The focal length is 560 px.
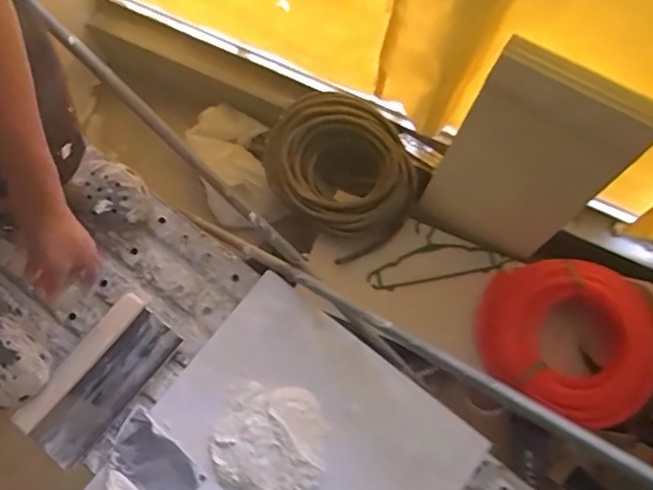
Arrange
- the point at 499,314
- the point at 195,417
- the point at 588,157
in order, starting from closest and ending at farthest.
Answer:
the point at 195,417 → the point at 588,157 → the point at 499,314

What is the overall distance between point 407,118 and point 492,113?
11.90 inches

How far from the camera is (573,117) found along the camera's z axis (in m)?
1.15

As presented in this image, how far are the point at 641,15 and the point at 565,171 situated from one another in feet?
1.30

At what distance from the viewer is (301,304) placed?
2.855ft

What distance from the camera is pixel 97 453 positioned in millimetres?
806

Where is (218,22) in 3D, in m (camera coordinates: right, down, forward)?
(-0.306, -0.631, 1.577)

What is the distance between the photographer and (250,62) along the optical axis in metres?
1.66

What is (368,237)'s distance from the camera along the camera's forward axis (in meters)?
1.53

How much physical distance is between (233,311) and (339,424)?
0.769ft

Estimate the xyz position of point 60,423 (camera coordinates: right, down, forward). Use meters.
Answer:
(-0.384, 0.258, 0.798)

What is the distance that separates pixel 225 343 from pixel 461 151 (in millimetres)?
893

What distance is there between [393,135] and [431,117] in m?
0.14

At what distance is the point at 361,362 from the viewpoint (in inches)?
32.90

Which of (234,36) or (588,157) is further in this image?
(234,36)

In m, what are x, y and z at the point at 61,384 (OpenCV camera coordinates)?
(-0.390, 0.205, 0.813)

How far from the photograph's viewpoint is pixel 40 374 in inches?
31.41

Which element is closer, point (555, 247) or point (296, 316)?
point (296, 316)

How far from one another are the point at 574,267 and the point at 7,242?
4.193 feet

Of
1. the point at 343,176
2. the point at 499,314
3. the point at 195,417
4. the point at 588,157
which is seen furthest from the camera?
the point at 343,176

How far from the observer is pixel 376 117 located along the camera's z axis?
156.4cm

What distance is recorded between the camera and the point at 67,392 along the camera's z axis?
81.0 cm

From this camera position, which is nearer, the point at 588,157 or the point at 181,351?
the point at 181,351
